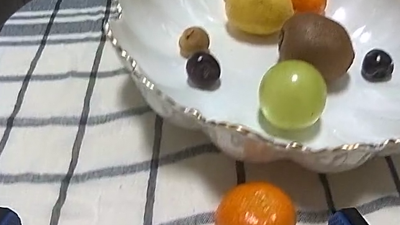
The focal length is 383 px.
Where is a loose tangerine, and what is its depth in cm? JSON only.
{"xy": [256, 220], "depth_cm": 19.4}
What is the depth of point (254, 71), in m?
0.32
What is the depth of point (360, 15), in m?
0.35
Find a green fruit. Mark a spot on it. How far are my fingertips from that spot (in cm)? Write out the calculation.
Where the fingertips would meet: at (174, 202), depth ~ 13.1 cm
Green fruit: at (291, 87), depth ~ 24.4 cm
Ahead = object depth - fingertip depth = 24.4 - 13.1 = 11.3 cm
Right of the fingertips ~ 7.7 cm
Down from the fingertips ~ -4.5 cm
Distance = sqrt(ahead**2 + right**2 + down**2) = sqrt(11.3**2 + 7.7**2 + (-4.5)**2) = 14.4 cm
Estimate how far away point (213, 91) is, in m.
0.30
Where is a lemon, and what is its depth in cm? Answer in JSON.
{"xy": [259, 5], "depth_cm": 31.8}
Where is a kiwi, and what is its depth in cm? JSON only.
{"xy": [316, 48], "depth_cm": 27.6}
